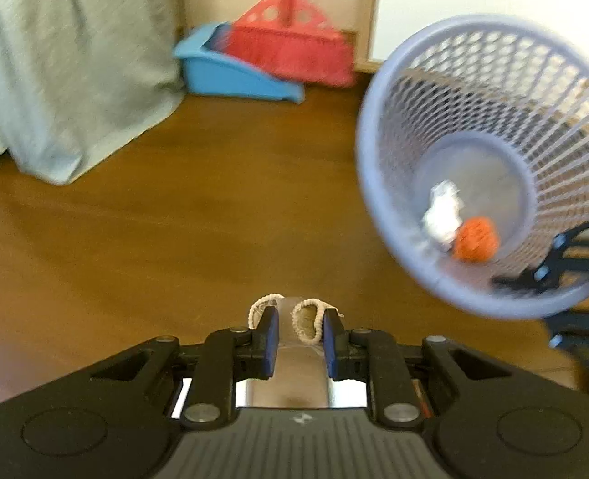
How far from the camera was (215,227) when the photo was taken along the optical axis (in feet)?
1.346

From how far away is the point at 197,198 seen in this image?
0.441 m

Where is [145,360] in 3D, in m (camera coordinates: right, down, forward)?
(-0.042, 0.033, 0.084)

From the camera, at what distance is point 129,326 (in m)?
0.331

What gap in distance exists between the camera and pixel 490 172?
0.332 m

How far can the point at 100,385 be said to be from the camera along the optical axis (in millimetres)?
64

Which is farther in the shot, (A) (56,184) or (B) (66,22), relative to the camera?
(A) (56,184)

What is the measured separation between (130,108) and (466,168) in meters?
0.524

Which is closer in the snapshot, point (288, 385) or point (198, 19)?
point (288, 385)

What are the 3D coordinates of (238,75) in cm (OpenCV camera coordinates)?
(-10.2, -29.0, 55.4)

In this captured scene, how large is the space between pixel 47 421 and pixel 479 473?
0.264 feet

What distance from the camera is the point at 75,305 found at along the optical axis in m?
0.343

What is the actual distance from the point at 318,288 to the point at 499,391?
30.0 cm

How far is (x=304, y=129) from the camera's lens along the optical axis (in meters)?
0.529

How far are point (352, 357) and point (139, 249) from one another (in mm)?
363

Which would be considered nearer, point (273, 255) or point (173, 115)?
point (273, 255)

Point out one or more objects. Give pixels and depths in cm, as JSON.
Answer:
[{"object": "wooden floor", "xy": [128, 240], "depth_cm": 40.0}]

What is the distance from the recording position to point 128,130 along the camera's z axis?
0.527m
